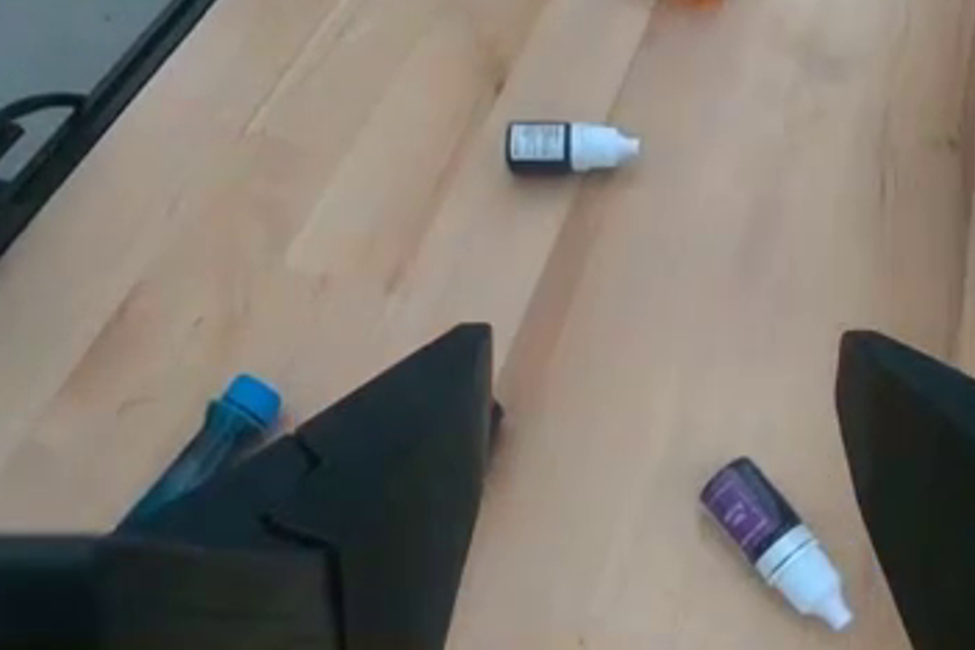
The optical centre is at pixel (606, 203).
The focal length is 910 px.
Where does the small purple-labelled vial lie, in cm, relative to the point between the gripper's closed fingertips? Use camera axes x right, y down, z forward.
(3.1, 6.4, 13.4)
